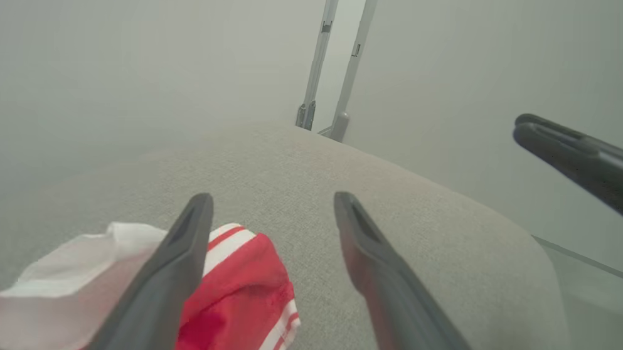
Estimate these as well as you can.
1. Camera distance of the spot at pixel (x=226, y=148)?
17.6 inches
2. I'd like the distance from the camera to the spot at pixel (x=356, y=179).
17.7 inches
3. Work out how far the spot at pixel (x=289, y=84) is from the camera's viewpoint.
36.8 inches
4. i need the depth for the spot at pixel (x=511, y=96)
31.3 inches
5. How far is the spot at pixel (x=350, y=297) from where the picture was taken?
10.1 inches
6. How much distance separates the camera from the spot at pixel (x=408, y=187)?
18.1 inches
